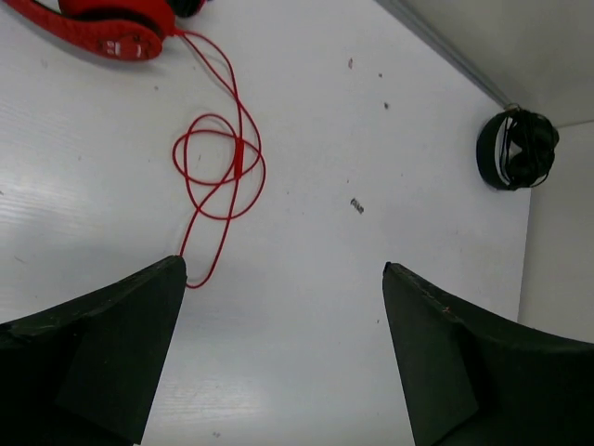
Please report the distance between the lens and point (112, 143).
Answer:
Around 33.8cm.
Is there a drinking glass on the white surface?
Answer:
No, there is not.
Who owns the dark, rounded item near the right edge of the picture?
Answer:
The photo cannot show its owner.
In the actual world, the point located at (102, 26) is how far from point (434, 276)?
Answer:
The distance is about 58.2cm.
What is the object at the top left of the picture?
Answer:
A pair of red headphones.
